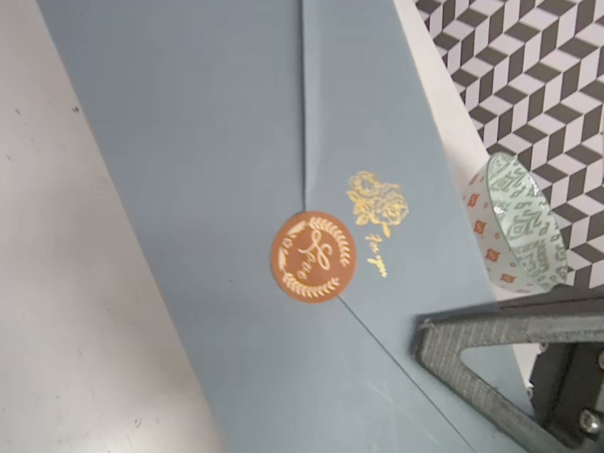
will need to grip the round orange seal at x=314, y=244, how wide is it
Reply in plain English.
My estimate is 29 millimeters.

Between the round orange seal at x=314, y=244 and the grey envelope at x=224, y=27, what's the distance? Reply in plain English.
Roughly 74 millimeters.

What distance is the round orange seal at x=314, y=244 from the camera at? Reply in plain English.
166 millimeters or so.

